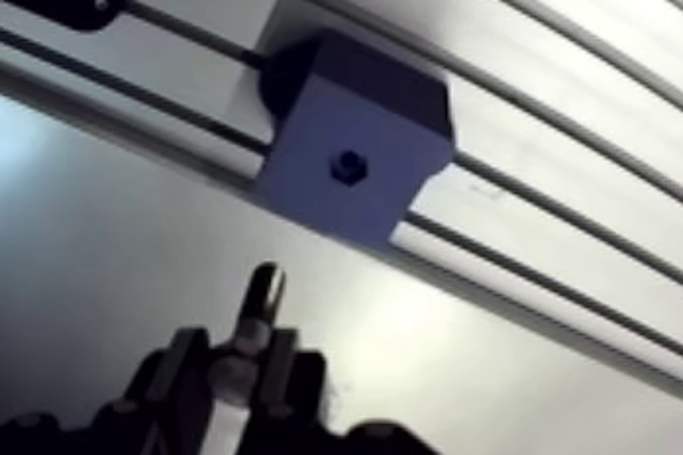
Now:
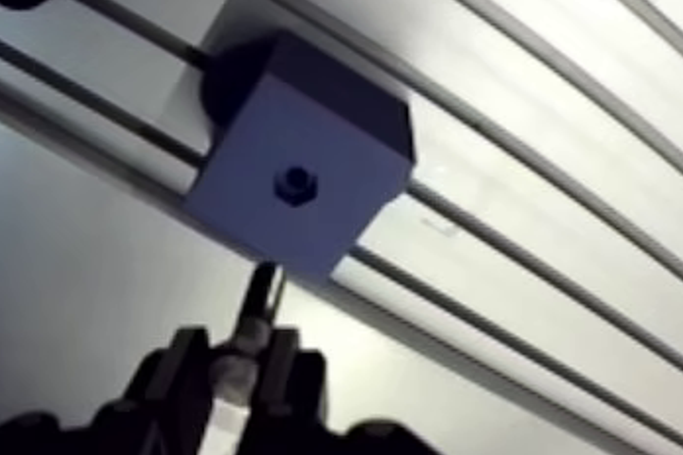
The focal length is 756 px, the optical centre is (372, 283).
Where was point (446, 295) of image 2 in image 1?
[499, 252]
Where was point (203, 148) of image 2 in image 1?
[266, 137]
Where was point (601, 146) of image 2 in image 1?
[627, 107]
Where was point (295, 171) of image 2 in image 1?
[347, 155]
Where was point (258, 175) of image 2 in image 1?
[314, 161]
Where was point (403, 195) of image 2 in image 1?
[450, 165]
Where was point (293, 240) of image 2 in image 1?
[351, 214]
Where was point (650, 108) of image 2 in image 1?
[669, 70]
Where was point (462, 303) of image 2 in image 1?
[514, 258]
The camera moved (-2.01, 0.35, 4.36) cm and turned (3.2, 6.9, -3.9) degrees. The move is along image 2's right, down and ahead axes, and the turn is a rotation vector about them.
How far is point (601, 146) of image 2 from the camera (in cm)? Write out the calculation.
Match in image 1: (627, 107)
Lens distortion: too large to triangulate
Estimated depth ~ 38.3 cm
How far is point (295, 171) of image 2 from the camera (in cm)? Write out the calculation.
Match in image 1: (347, 155)
Lens distortion: small
Without the rotation = (347, 155) rotated by (-3.2, -6.9, 3.9) degrees = (263, 192)
Parallax in x = 263 - 295 = -32 px
Pixels from centre = 263 - 372 = -109 px
Depth = (focal length * move right - pixels from centre * move ahead) / parallax = (756 * (-2.01) - (-109) * 4.36) / (-32) = (-1519.56 - (-475.24)) / (-32) = -1044.32 / (-32) = 32.6 cm
